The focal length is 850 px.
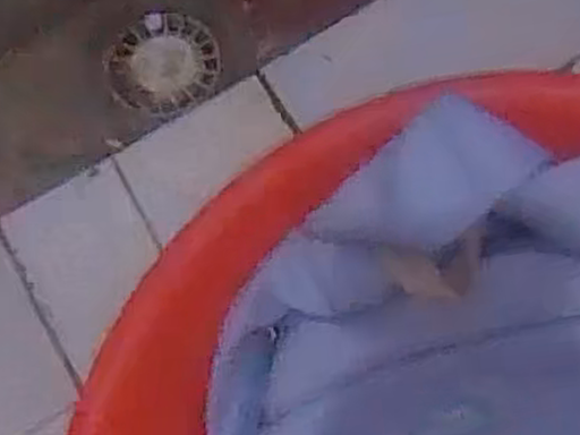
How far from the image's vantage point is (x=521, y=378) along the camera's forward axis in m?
0.52

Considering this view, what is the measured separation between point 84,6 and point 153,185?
17.2 centimetres

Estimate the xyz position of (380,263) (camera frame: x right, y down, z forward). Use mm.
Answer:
(51, 25, 471)

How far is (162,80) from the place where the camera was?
71.1 centimetres

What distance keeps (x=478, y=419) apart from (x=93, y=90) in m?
0.42

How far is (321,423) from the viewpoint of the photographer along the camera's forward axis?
0.53 metres

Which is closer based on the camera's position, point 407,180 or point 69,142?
point 407,180

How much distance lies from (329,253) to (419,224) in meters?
0.06

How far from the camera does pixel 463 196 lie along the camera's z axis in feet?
1.45

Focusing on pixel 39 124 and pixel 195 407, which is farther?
pixel 39 124

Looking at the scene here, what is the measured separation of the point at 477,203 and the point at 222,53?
0.35 m

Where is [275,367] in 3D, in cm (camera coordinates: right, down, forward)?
(-0.7, 9.0, 52.4)

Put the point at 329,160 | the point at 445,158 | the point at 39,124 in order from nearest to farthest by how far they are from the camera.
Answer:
the point at 445,158
the point at 329,160
the point at 39,124

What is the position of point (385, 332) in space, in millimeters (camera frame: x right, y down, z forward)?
(59, 69, 523)

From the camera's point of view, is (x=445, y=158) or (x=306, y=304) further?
(x=306, y=304)

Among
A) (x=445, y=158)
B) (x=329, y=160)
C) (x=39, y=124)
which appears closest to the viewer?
(x=445, y=158)

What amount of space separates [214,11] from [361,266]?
0.34 meters

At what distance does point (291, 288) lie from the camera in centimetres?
48.3

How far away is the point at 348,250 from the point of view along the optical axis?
47.2cm

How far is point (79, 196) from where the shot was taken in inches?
26.20

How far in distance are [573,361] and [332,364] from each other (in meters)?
0.14

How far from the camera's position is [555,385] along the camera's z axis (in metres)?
0.51

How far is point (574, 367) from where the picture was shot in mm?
511
